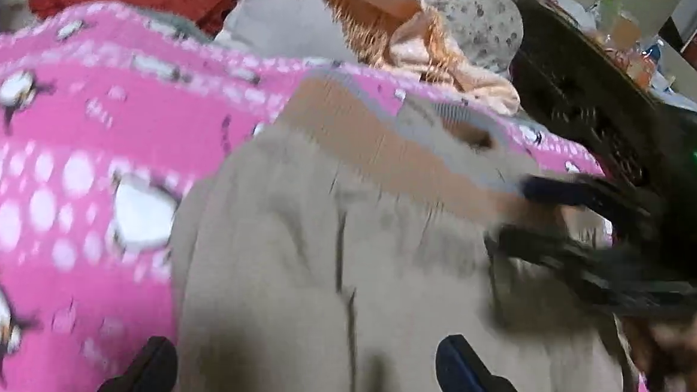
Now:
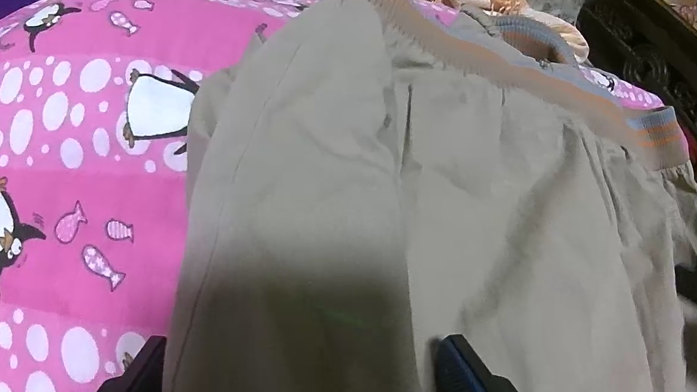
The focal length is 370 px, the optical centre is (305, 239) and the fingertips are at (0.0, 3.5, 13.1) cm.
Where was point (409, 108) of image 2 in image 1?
[341, 237]
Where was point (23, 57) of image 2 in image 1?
[1, 138]
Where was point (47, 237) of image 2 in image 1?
[45, 329]
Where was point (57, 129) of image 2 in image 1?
[47, 230]
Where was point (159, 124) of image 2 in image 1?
[144, 230]
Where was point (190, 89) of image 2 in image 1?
[170, 198]
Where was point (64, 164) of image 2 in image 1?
[57, 267]
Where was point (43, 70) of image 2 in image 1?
[24, 160]
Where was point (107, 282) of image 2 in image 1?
[107, 371]
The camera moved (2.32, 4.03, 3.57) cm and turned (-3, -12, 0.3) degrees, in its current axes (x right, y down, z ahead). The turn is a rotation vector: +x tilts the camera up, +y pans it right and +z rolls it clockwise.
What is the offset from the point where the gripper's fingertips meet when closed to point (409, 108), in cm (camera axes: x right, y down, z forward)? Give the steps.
In image 1: (341, 237)
Lens distortion: too large to triangulate
Depth: about 14.8 cm
Right of the camera: about 4.5 cm
Down from the camera: about -5.6 cm
Offset = (right, down, depth) - fingertips = (4.5, -5.6, 14.8) - (0.0, 3.5, 13.1) = (4.5, -9.1, 1.7) cm
Is that point where the fingertips would close? no
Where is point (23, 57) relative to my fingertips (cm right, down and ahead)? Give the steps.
In image 1: (1, 138)
Lens distortion: too large to triangulate
Depth: about 14.9 cm
Right of the camera: about -16.4 cm
Down from the camera: about -10.6 cm
Offset = (right, down, depth) - fingertips = (-16.4, -10.6, 14.9) - (0.0, 3.5, 13.1) = (-16.4, -14.1, 1.8) cm
Is that point where the fingertips would close? no
